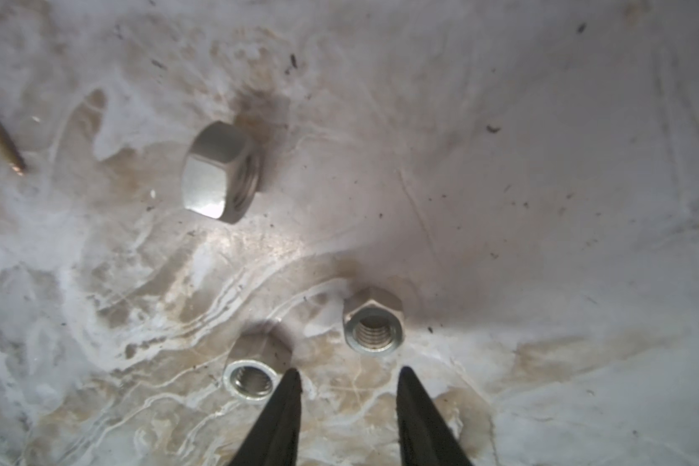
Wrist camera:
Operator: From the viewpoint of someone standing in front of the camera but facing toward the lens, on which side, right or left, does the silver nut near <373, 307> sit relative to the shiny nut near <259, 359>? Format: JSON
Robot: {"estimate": "left"}
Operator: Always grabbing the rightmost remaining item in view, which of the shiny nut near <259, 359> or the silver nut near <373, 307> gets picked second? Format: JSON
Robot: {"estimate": "the shiny nut"}
